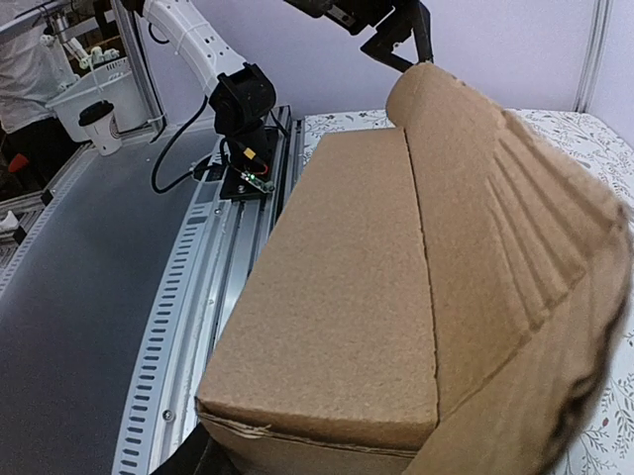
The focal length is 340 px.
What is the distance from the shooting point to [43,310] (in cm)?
35.3

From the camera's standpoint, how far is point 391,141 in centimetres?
16.4

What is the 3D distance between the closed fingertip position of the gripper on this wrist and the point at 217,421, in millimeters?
44

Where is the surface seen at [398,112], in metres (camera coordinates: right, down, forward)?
(0.049, -0.076, 0.195)

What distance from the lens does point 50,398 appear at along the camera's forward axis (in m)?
0.262

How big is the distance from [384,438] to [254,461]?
3.1cm

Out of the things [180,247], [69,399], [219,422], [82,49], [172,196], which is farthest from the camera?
[82,49]

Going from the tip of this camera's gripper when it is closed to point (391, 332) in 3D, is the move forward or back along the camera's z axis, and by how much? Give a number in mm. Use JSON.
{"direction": "back", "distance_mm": 24}

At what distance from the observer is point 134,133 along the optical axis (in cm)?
69.7

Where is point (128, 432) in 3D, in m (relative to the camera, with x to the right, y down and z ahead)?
(-0.176, 0.183, 0.242)

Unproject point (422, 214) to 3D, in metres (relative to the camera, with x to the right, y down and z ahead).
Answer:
(0.033, -0.007, 0.104)

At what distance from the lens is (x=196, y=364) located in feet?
0.964

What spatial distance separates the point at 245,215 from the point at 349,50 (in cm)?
39.8

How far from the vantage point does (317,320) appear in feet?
0.244

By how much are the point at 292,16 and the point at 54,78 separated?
0.977m

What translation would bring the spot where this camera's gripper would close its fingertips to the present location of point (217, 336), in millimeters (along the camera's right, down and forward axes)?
(-101, 47, 220)

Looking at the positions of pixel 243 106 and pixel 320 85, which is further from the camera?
pixel 320 85

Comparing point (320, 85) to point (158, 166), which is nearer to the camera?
point (158, 166)

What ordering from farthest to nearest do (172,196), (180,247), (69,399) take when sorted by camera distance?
1. (172,196)
2. (180,247)
3. (69,399)

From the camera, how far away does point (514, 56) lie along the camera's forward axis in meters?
0.582

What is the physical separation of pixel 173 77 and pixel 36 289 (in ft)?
1.627

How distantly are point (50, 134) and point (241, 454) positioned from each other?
1.362 meters

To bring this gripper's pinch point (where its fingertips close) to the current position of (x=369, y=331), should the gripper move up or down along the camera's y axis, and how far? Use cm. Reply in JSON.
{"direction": "up", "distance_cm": 3.2}

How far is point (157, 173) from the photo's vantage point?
550 mm

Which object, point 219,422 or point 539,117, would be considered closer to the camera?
point 219,422

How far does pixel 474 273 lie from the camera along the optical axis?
0.213ft

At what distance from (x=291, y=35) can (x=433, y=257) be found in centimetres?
62.8
